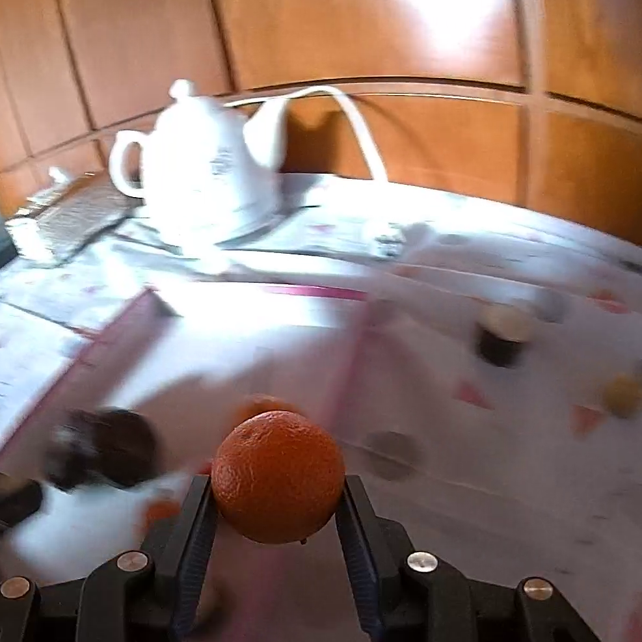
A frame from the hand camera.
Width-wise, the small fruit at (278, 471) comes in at 3.7 cm.
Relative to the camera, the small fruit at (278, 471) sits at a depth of 10.2 cm.
